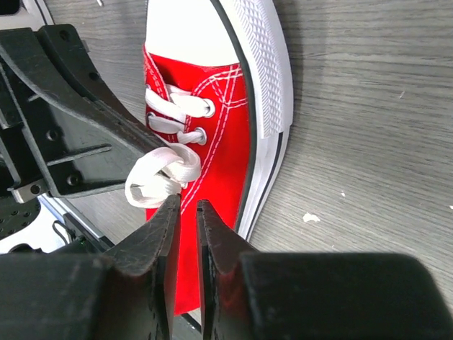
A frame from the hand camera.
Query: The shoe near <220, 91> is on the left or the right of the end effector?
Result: From what I can see, right.
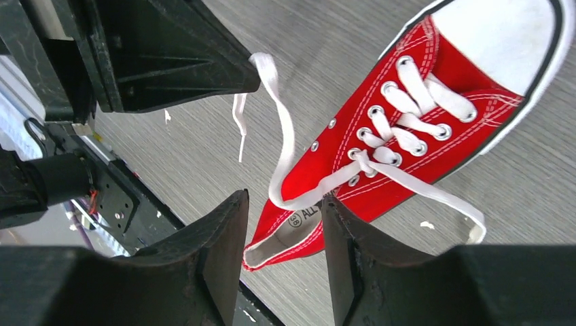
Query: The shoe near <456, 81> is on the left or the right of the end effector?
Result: From what I can see, right.
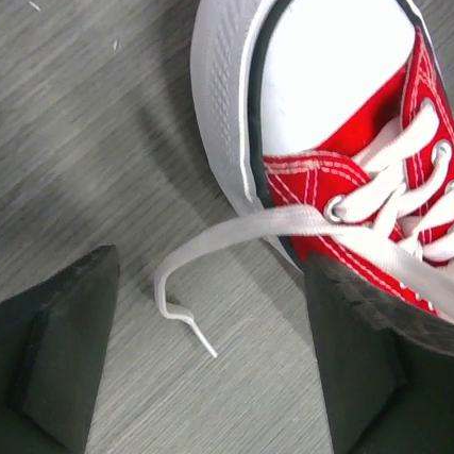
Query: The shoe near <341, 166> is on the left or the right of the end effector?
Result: From what I can see, right.
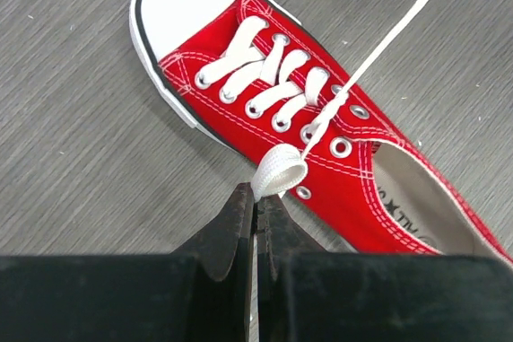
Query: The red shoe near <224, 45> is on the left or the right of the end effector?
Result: From what I can see, left.
